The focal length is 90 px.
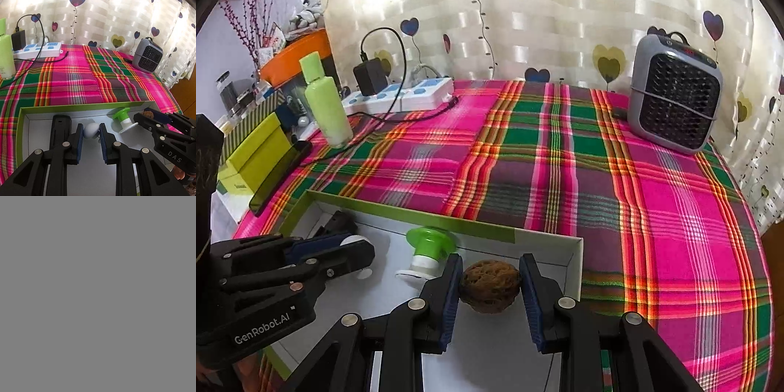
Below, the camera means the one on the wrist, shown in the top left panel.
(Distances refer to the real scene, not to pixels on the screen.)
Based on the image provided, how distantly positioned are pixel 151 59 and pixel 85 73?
262 millimetres

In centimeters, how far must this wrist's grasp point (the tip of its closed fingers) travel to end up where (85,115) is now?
2.0

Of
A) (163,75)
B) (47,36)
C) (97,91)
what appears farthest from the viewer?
(163,75)

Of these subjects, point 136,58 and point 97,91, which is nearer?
point 97,91

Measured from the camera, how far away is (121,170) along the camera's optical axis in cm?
4.7

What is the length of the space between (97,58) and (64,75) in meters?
0.15

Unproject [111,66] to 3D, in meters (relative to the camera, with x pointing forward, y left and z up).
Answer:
(0.282, -0.045, 0.099)

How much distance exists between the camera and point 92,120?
0.474 feet

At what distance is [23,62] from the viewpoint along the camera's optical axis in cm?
19.0

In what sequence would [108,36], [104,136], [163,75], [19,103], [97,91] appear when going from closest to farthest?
[104,136] < [19,103] < [97,91] < [108,36] < [163,75]

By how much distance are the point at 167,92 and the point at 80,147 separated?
39.6 centimetres

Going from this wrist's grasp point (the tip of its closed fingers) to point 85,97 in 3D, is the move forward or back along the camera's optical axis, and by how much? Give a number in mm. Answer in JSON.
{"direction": "forward", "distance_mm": 44}

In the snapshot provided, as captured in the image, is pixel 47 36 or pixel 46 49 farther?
pixel 47 36

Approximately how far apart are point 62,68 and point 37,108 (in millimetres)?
143

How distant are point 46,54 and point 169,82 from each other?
95.9 centimetres

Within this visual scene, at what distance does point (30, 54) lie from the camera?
0.20 m

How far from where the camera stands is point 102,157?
0.370 feet

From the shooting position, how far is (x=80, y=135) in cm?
9.2

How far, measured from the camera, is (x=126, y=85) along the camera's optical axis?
0.23m

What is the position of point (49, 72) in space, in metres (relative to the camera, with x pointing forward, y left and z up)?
(0.187, 0.109, 0.061)

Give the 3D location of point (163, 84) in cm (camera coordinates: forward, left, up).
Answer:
(35.3, -30.9, 6.7)

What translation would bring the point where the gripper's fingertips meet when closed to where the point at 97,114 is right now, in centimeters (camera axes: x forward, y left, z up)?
(1.8, -0.9, 1.5)

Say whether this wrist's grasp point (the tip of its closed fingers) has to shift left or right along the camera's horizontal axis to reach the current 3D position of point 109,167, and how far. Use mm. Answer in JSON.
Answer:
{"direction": "right", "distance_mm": 29}

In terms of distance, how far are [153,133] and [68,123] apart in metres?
0.12

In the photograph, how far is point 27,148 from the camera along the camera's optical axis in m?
0.09

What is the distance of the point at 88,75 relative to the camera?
217 millimetres

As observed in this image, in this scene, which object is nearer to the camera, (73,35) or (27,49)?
(27,49)
